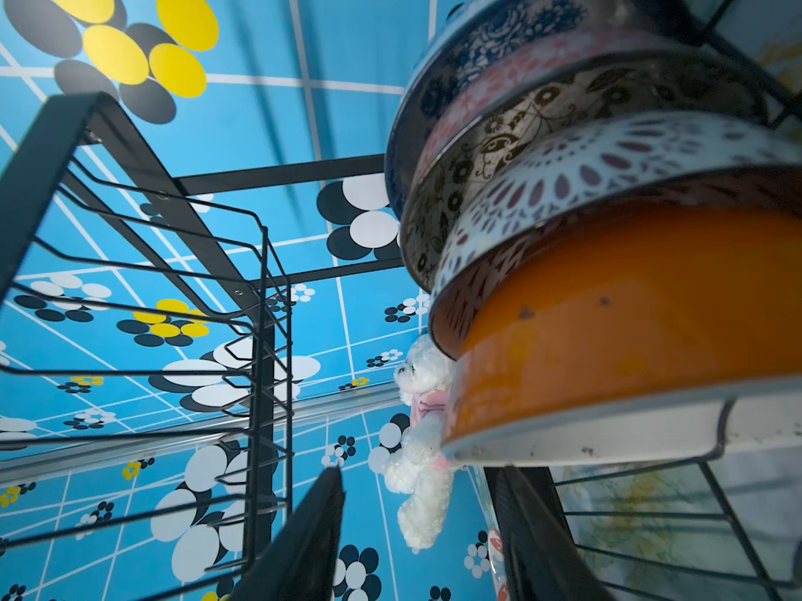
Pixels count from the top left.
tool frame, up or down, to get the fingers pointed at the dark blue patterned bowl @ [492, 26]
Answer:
It's up.
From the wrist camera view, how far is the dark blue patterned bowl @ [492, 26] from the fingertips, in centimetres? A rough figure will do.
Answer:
My estimate: 12 centimetres.
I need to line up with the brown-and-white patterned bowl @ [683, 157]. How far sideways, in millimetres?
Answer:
48 millimetres right, roughly.
